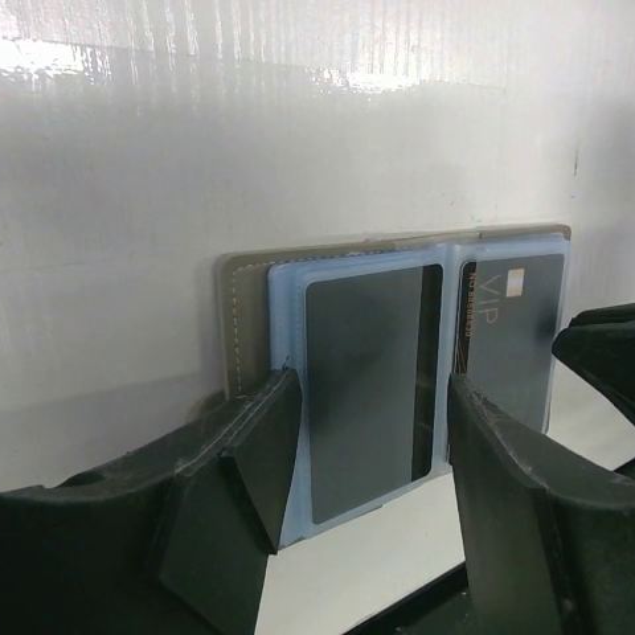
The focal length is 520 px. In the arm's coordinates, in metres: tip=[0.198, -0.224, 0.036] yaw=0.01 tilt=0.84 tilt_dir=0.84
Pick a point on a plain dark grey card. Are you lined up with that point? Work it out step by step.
Plain dark grey card: pixel (361, 316)
Where the gripper would land if it went straight down: (341, 361)
Gap right in the image ≈ 0.008 m
Gap up in the image ≈ 0.013 m
Image right, in the arm's axes = (cos(yaw), sin(yaw)) = (cos(0.01), sin(0.01)) = (1.000, 0.010)
Image up, in the arm's axes = (-sin(yaw), cos(yaw)) = (-0.010, 1.000)
Move = gap right × image right + gap up × image up = 0.008 × (1.000, 0.010) + 0.013 × (-0.010, 1.000) = (0.008, 0.013) m
Target = tip + move = (0.198, -0.224) + (0.008, 0.013) = (0.206, -0.211) m
Distance to move = √(0.008² + 0.013²) = 0.015 m
Lined up (within 0.02 m)? 0.015 < 0.02, so yes
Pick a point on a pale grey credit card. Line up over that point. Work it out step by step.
Pale grey credit card: pixel (508, 304)
Where the gripper would land if it went straight down: (341, 361)
Gap right in the image ≈ 0.076 m
Gap up in the image ≈ 0.006 m
Image right, in the arm's axes = (cos(yaw), sin(yaw)) = (cos(0.01), sin(0.01)) = (1.000, 0.010)
Image up, in the arm's axes = (-sin(yaw), cos(yaw)) = (-0.010, 1.000)
Move = gap right × image right + gap up × image up = 0.076 × (1.000, 0.010) + 0.006 × (-0.010, 1.000) = (0.076, 0.007) m
Target = tip + move = (0.198, -0.224) + (0.076, 0.007) = (0.274, -0.217) m
Distance to move = √(0.076² + 0.007²) = 0.076 m
Lined up before the move (within 0.02 m)? 0.076 ≥ 0.02, so no
